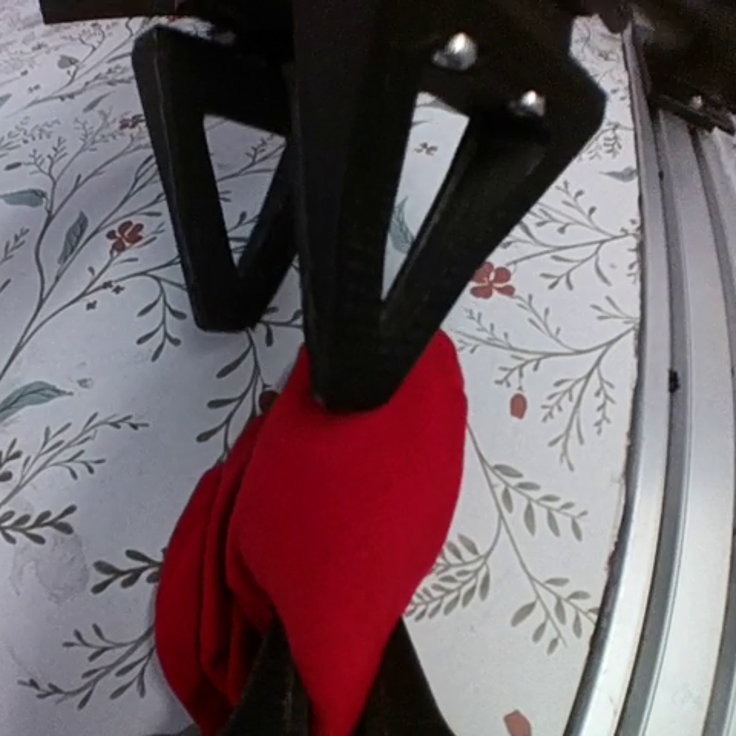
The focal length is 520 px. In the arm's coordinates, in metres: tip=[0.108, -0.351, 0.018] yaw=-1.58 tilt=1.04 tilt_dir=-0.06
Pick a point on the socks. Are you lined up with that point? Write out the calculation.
Socks: at (325, 522)
Spot straight below the gripper: (337, 625)
Offset right in the image ~ -0.003 m
Offset up in the image ~ 0.015 m
Image right, in the arm's axes = (cos(yaw), sin(yaw)) = (cos(-1.58), sin(-1.58)) = (-0.009, -1.000)
Image up, in the arm's axes = (-sin(yaw), cos(yaw)) = (1.000, -0.009)
Move = offset right * image right + offset up * image up = -0.003 * (-0.009, -1.000) + 0.015 * (1.000, -0.009) = (0.015, 0.003) m
Goal = tip + move = (0.108, -0.351) + (0.015, 0.003) = (0.123, -0.348) m
Distance to move = sqrt(0.015**2 + 0.003**2) = 0.015 m
Lined up (within 0.02 m)? 0.015 < 0.02, so yes
